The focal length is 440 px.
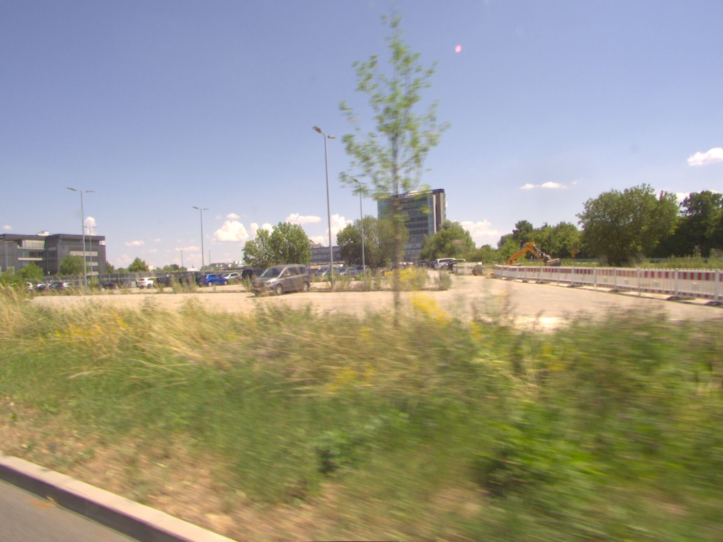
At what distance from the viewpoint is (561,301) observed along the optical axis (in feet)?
57.0

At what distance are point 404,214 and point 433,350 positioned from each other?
1954mm

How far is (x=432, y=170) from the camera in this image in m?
5.77

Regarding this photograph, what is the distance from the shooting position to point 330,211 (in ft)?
97.4

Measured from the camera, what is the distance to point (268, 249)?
73.9 m

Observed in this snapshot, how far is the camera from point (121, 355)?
240 inches

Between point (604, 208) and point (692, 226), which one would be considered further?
point (692, 226)

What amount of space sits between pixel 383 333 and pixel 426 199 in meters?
2.11

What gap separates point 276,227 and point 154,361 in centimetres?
6842

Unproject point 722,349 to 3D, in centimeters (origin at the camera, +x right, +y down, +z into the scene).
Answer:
(320, 67, 400)

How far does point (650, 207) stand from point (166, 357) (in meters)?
43.4

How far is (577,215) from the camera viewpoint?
45.7m

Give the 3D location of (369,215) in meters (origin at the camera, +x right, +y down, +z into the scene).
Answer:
(1.23, -8.03, 67.15)

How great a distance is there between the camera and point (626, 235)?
4043 centimetres

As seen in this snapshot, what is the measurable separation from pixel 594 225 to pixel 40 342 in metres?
46.7

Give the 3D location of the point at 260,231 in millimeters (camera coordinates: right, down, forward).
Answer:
(-17660, -6559, 76622)

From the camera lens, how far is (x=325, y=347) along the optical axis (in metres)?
4.58

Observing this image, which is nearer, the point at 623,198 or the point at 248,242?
the point at 623,198

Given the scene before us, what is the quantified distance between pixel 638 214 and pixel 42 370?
4513 centimetres

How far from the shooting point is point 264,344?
251 inches

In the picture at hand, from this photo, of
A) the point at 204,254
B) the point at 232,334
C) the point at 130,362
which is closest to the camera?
the point at 130,362

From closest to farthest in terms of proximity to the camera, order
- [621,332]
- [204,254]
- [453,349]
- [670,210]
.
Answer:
[621,332] < [453,349] < [670,210] < [204,254]

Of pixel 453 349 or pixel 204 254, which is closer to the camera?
pixel 453 349
